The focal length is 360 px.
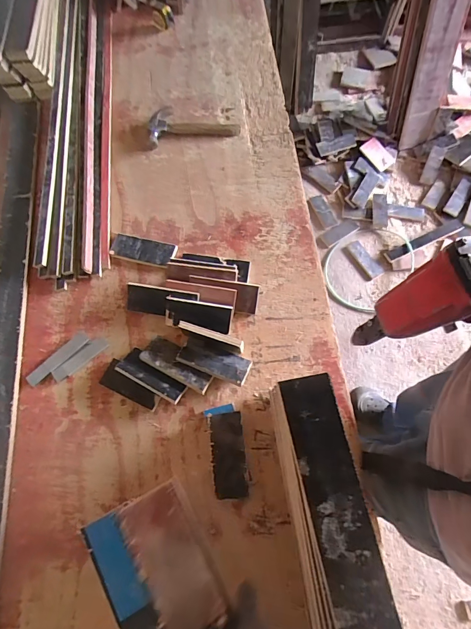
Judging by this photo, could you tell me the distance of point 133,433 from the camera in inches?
28.38

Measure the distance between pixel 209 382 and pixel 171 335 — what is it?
137 millimetres

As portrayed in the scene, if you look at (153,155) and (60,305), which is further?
(153,155)

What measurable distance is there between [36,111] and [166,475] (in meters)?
0.99

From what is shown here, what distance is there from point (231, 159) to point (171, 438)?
0.71 m

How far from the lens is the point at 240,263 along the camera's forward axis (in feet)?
2.70

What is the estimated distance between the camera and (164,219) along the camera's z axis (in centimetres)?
89.3

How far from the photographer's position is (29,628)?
0.62 meters

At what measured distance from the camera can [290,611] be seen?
2.027ft

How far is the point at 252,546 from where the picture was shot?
0.65 metres

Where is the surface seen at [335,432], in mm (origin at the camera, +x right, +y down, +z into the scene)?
(148, 175, 533)

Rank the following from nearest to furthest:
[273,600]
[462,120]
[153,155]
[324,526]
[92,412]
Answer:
[324,526]
[273,600]
[92,412]
[153,155]
[462,120]

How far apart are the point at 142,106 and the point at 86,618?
1167 millimetres

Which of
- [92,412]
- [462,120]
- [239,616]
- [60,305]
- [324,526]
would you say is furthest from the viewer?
[462,120]

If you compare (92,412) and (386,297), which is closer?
(386,297)

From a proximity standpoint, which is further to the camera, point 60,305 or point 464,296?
point 60,305

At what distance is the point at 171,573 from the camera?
1.372 feet

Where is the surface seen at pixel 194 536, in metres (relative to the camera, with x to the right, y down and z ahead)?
(-0.051, 0.271, 0.439)

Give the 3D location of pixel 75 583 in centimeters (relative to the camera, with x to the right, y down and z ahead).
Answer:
(-28.3, 47.7, 63.8)

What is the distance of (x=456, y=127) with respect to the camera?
2019mm

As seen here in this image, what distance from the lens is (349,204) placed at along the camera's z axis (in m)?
1.75

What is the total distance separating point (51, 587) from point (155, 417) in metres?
0.33

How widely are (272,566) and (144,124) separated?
3.446ft
